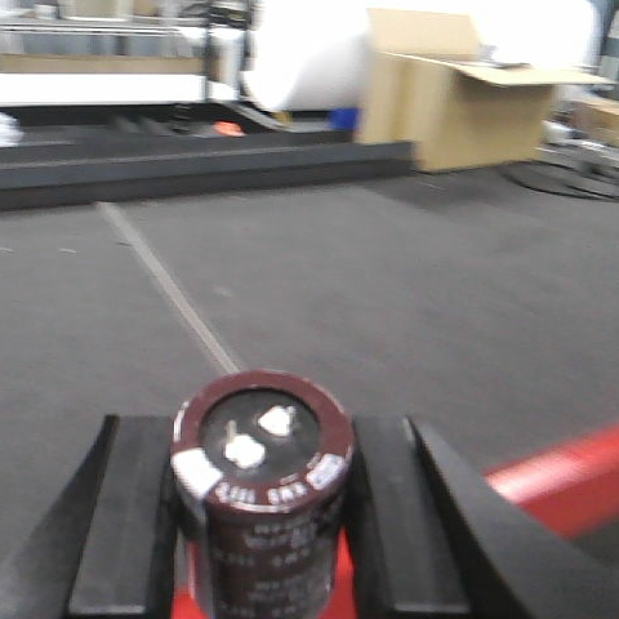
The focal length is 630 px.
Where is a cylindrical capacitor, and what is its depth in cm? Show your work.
Position in the image: (265, 508)
Edge pixels: (176, 494), (344, 494)
Span in the image = 344 − 176 = 168 px
Physical span ≈ 2.7 cm
Distance from the camera = focal length × physical span ÷ span in the image = 630 × 2.7 ÷ 168 = 10.1 cm
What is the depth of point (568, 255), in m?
1.068
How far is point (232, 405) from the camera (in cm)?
11.1
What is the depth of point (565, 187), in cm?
140.3
